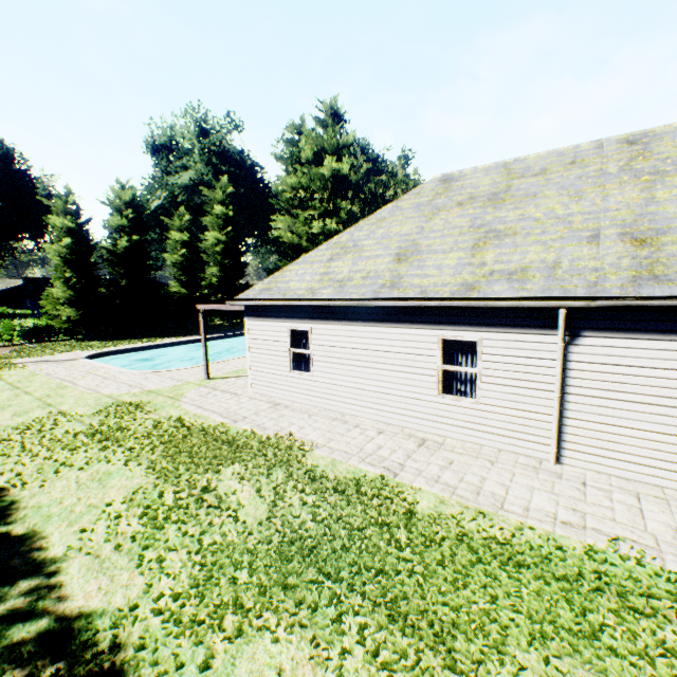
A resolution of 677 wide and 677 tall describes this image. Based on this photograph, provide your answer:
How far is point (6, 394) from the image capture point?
13.1 m

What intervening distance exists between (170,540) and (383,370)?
5.97m

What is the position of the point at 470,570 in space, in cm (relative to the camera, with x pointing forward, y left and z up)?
(438, -170, -300)

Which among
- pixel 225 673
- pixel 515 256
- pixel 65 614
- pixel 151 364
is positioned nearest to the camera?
pixel 225 673

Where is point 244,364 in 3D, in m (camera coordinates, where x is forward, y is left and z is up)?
(17.55, 4.85, -1.34)

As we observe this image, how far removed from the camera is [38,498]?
622 cm

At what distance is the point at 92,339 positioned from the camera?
2934cm

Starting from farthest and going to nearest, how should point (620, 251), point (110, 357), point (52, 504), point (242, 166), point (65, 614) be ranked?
1. point (242, 166)
2. point (110, 357)
3. point (620, 251)
4. point (52, 504)
5. point (65, 614)

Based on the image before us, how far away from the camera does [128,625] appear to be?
149 inches

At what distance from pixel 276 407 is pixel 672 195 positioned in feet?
36.4

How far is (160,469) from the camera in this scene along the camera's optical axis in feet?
23.2

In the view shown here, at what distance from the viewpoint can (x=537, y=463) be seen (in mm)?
7059

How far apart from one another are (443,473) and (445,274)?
457cm

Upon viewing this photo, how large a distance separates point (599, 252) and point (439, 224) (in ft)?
14.1

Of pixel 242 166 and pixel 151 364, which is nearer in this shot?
pixel 151 364

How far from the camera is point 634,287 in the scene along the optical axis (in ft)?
19.6

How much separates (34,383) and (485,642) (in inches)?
724

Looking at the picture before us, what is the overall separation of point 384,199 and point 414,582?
4020cm

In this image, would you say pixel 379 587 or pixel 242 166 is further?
pixel 242 166

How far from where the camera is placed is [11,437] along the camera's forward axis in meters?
8.80

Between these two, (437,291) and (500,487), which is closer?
(500,487)

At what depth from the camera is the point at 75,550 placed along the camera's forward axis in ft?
16.2

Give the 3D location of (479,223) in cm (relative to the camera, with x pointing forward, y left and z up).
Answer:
(930, -388, 315)
